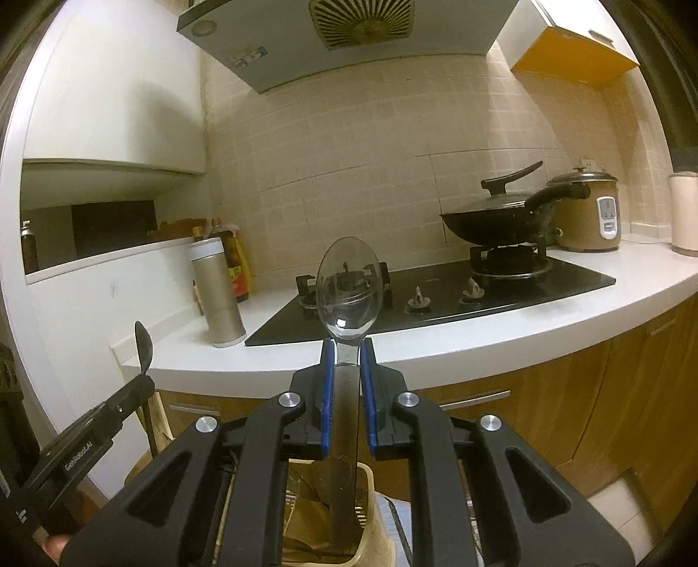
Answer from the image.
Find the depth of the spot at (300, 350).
399 mm
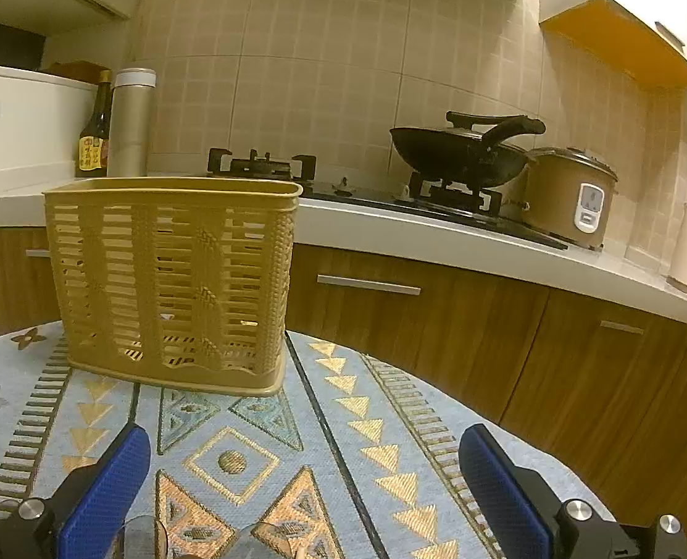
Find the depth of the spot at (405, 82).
972 mm
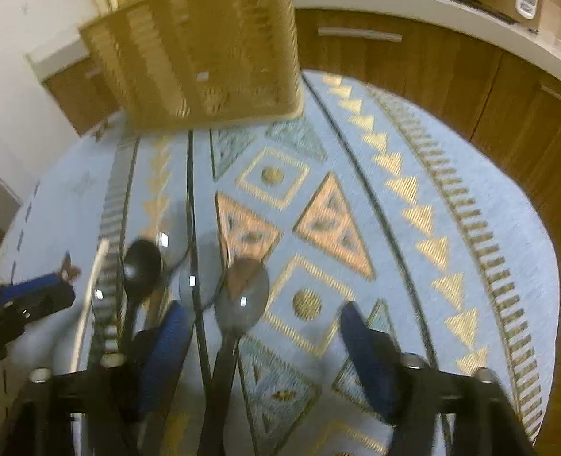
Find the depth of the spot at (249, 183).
207 mm
